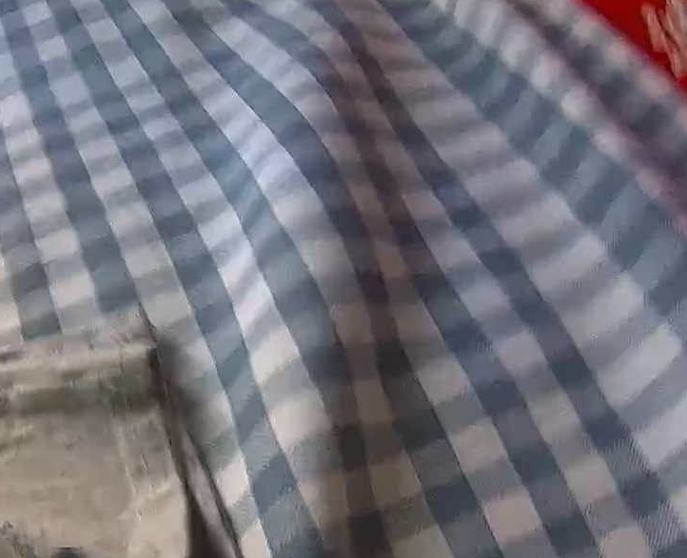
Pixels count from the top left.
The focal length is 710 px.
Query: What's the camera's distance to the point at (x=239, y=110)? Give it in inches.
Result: Roughly 12.2 inches.
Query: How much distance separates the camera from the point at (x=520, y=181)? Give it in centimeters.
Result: Roughly 29.2 centimeters from the viewpoint.
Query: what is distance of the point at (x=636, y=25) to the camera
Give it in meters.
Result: Approximately 0.335 meters.
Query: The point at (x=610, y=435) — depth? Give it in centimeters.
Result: That's 21.9 centimeters.
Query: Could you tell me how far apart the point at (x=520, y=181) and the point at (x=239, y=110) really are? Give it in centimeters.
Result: Around 12.5 centimeters, point to point.
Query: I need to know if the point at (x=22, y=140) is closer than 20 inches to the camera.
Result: yes
